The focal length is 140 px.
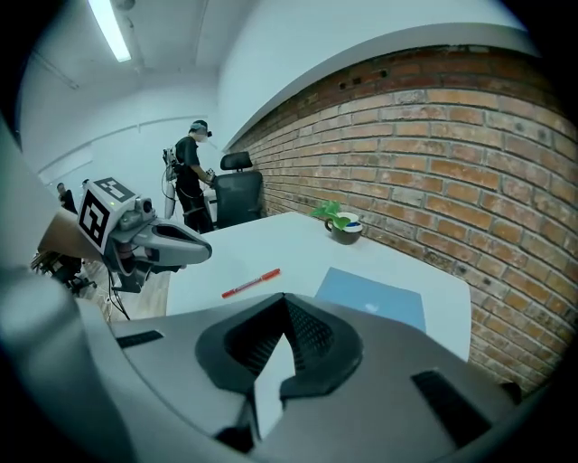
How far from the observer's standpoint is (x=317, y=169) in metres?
0.706

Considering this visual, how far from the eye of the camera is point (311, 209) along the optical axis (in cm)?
82.8

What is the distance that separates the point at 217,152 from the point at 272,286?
2.727 m

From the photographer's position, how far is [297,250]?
1.356 feet

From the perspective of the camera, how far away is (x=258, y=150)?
4.090 feet

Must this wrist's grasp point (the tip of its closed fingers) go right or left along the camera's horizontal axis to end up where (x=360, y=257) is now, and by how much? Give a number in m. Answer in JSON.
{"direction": "right", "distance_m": 0.216}

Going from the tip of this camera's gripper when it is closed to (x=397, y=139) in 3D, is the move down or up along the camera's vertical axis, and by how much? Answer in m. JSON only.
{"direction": "up", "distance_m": 0.359}

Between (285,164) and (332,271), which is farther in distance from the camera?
(285,164)

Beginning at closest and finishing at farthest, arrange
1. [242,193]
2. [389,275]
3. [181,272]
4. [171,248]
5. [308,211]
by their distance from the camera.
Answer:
[171,248]
[389,275]
[181,272]
[308,211]
[242,193]

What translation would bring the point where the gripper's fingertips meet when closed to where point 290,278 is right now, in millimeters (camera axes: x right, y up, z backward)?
(14, -63, -199)

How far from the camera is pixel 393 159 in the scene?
1.265 feet

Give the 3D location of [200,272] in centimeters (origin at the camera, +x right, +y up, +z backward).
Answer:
(-23.6, -12.1, -32.4)

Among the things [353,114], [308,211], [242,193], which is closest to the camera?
[353,114]

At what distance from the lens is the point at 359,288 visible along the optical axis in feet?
0.815

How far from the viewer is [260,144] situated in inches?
46.94

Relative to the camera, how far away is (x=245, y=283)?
0.292 meters

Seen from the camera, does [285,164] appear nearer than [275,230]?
No

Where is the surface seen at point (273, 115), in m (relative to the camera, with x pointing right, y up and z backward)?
(-0.112, 0.893, -0.904)

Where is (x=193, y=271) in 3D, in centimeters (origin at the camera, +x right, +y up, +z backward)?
(-25.9, -12.1, -32.6)

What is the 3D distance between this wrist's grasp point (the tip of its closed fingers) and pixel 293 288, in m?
0.187

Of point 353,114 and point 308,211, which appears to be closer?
point 353,114

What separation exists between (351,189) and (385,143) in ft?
0.769

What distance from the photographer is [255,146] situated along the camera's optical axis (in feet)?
4.255

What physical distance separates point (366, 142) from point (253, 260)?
0.600m

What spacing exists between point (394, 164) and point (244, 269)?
59.7 cm

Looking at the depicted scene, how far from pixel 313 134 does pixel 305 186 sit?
307mm

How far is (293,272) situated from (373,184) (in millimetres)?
458
